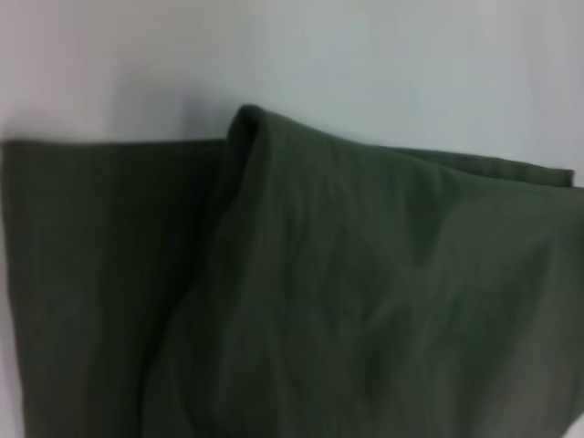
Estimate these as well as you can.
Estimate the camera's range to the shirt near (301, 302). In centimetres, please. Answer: 22.8 cm from the camera.
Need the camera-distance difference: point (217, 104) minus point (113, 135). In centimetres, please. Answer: by 3.4 cm
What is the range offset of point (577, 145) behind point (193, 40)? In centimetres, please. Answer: It's 35.4 cm farther away.
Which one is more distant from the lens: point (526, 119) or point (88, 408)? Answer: Point (526, 119) sits farther back.
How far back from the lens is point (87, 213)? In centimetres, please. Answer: Looks like 17.2 cm.
